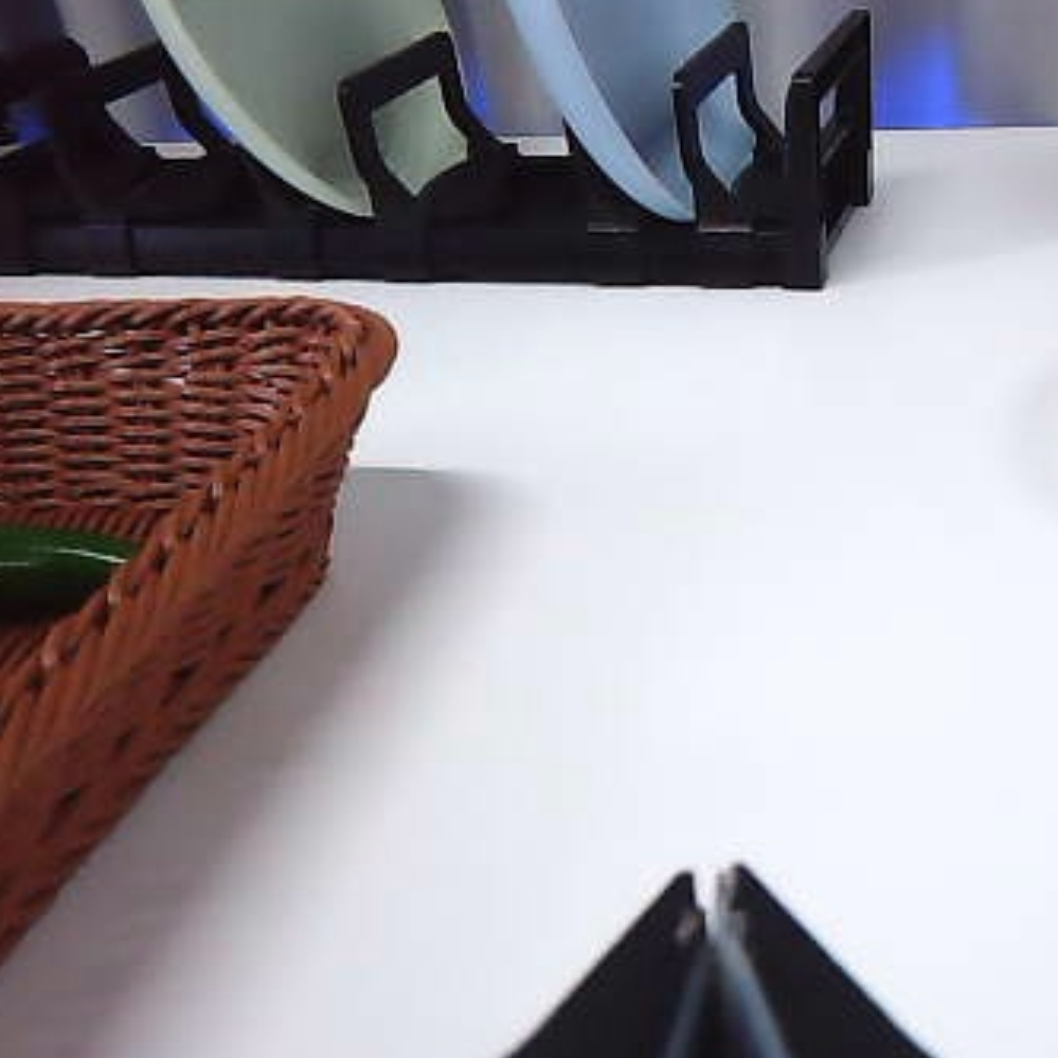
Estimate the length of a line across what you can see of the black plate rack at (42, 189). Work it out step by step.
True size ~ 9.1 cm
Opposite edges: (391, 57), (398, 276)
Size in the image = sqrt((398 - 391)**2 + (276 - 57)**2) = 219 px
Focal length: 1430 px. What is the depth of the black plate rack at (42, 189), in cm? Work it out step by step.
Distance = focal length * true size / size in the image = 1430 * 9.1 / 219 = 59.4 cm
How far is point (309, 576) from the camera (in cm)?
37.4
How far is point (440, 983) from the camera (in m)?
0.27
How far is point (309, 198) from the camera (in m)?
0.59
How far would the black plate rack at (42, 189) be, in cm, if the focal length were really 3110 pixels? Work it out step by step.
Distance = focal length * true size / size in the image = 3110 * 9.1 / 219 = 129.2 cm
